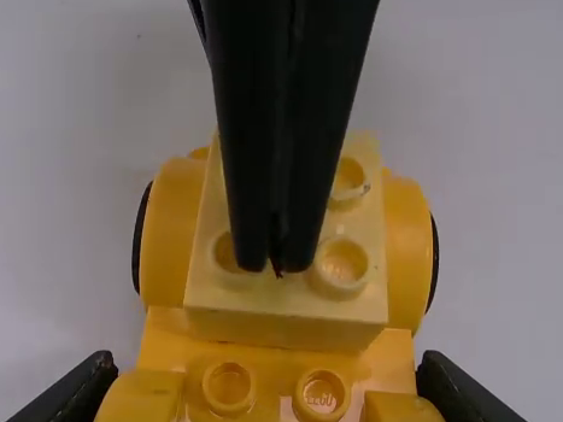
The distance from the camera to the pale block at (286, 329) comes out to 7.7 centimetres.
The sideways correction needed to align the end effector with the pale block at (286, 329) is 0.4 centimetres to the right.
